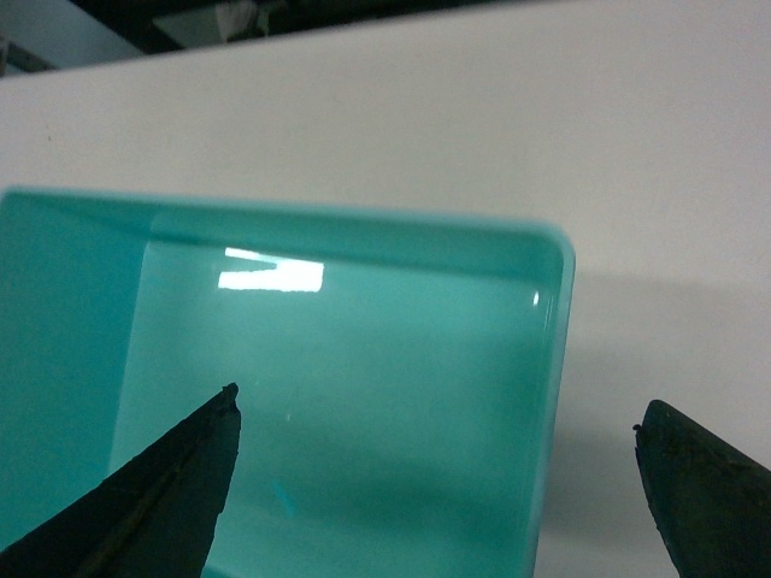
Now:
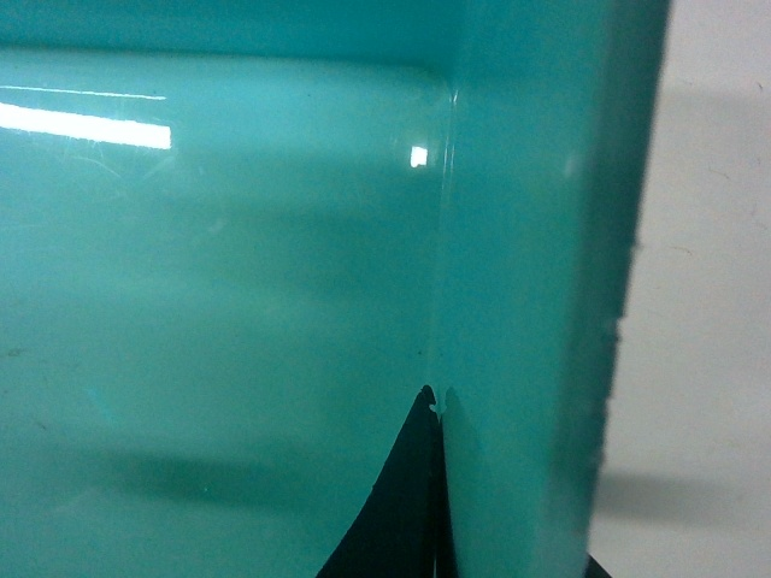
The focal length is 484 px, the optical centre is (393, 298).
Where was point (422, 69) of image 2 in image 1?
[540, 284]
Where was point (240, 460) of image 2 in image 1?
[449, 479]
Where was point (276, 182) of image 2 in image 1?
[471, 336]
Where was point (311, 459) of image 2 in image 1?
[488, 480]
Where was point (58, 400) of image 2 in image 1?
[358, 443]
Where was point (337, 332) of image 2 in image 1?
[502, 410]
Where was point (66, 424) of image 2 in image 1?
[361, 456]
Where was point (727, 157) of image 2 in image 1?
[703, 320]
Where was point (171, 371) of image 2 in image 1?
[416, 429]
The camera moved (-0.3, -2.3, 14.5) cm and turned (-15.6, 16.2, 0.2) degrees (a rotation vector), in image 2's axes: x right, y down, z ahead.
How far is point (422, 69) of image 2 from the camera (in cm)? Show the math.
Match in image 1: (540, 284)
Lens distortion: small
Corrected for the turn = (540, 284) rotated by (15.6, -16.2, -0.2) degrees = (401, 150)
Parallax in y = 150 − 69 = 81 px
Pixels from centre = 150 − 298 = -148 px
Depth = (focal length × move down − pixels from centre × move ahead) ÷ parallax = (484 × (-2.3) − (-148) × 14.5) ÷ 81 = (-1113.2 − (-2146)) ÷ 81 = 1032.8 ÷ 81 = 12.8 cm
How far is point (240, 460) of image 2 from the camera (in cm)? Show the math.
Match in image 1: (449, 479)
Lens distortion: small
Corrected for the turn = (449, 479) rotated by (15.6, -16.2, -0.2) degrees = (311, 340)
Parallax in y = 340 − 460 = -120 px
Pixels from centre = 340 − 298 = 42 px
Depth = (focal length × move down − pixels from centre × move ahead) ÷ parallax = (484 × (-2.3) − 42 × 14.5) ÷ (-120) = (-1113.2 − 609) ÷ (-120) = -1722.2 ÷ (-120) = 14.4 cm
